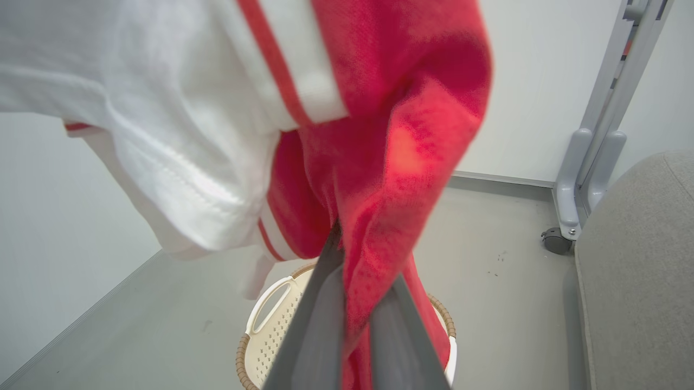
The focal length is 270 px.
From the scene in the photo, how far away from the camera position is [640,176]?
1.181 feet

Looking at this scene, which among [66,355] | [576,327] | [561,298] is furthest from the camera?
[66,355]

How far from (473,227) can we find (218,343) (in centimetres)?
67.3

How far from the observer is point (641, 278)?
284 millimetres

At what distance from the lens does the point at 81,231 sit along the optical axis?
1.869ft

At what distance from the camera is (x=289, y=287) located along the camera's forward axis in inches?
18.79

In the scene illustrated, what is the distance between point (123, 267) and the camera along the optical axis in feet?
2.21

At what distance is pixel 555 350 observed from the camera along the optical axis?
45.6 cm

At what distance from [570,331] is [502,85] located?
0.54 meters

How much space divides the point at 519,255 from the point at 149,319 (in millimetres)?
902

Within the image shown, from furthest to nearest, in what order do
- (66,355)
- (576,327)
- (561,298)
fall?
1. (66,355)
2. (561,298)
3. (576,327)

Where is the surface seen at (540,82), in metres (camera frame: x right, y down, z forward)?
(0.440, -0.258, 0.590)

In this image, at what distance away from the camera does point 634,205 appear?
1.121ft

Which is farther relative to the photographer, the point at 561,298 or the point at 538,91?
the point at 538,91

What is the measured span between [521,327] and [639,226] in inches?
11.01

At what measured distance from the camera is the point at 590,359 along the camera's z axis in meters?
0.34

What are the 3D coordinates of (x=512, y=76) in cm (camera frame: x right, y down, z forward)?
(38.4, -27.7, 60.6)

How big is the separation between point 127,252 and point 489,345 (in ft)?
2.81

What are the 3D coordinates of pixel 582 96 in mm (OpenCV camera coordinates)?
(524, -220, 570)

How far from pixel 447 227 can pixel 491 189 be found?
0.23 m

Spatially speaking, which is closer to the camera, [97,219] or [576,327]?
[576,327]

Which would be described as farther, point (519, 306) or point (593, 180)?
point (593, 180)

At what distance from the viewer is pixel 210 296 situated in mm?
662
